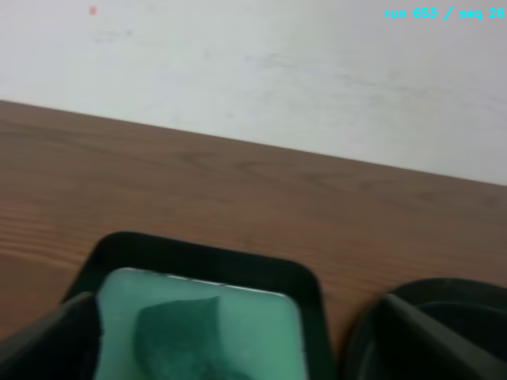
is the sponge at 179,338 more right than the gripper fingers No
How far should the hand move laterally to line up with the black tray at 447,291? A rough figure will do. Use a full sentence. The lateral move that lines the hand up with the black tray at 447,291 is 22 centimeters right.
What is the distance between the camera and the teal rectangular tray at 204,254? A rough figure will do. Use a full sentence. Relative to the camera, the teal rectangular tray at 204,254 sits at a depth of 30 centimeters.
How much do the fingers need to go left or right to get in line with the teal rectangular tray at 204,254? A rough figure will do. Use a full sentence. The horizontal offset in the image from the tool tip to the teal rectangular tray at 204,254 is 3 centimeters left.
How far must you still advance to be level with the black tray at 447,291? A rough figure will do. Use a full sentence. The gripper's remaining advance to be level with the black tray at 447,291 is 20 centimeters.
